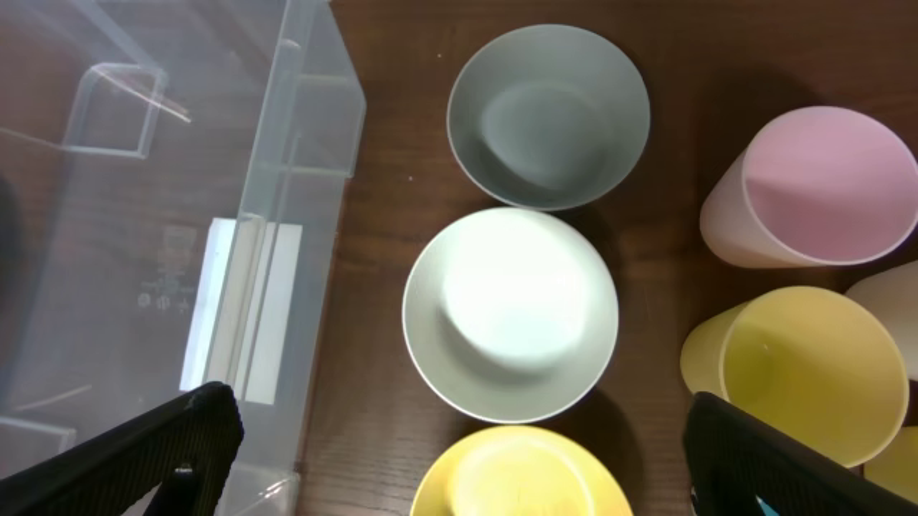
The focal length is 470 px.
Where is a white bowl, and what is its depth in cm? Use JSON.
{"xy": [511, 301], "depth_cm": 30.1}
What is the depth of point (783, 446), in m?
0.069
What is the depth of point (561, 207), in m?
0.276
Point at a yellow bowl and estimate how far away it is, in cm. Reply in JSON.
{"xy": [514, 470], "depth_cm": 28.3}
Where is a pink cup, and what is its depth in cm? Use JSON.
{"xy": [811, 205], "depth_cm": 26.9}
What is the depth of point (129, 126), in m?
0.361
